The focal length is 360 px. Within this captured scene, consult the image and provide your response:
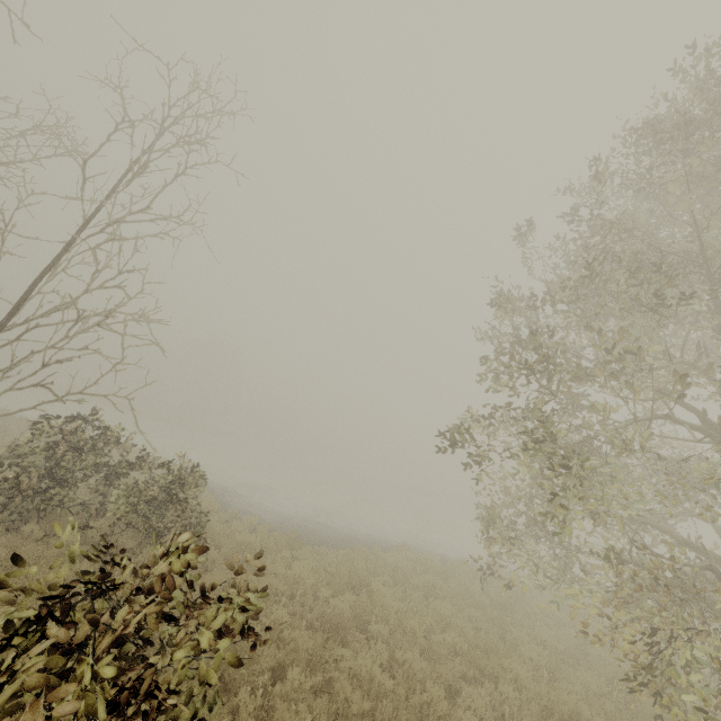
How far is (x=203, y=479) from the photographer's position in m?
8.84

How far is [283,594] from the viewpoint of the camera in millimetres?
8078

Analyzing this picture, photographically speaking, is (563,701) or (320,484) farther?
(320,484)

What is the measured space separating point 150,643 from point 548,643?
1072cm

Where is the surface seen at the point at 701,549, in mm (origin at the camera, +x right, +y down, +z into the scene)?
(7544, 4177, 7980)

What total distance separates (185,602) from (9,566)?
6.05m

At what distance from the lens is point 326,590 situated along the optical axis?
8.80 meters

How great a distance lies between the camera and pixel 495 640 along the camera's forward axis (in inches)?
357

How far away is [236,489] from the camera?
65.4ft

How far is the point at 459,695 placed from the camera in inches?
255

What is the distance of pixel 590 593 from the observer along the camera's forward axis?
21.1 feet

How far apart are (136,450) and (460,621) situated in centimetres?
1820

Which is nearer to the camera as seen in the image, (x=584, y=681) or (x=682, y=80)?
(x=682, y=80)

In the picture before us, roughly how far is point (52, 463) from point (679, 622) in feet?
36.9

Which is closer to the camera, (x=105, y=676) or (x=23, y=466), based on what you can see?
(x=105, y=676)

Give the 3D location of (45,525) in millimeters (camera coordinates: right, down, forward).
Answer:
(-6831, 3580, 7820)

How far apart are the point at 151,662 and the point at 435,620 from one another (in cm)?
932

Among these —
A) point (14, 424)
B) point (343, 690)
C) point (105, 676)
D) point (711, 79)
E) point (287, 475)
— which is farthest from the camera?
point (287, 475)

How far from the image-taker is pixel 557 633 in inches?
409

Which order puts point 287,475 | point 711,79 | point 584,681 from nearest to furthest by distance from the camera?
point 711,79 → point 584,681 → point 287,475
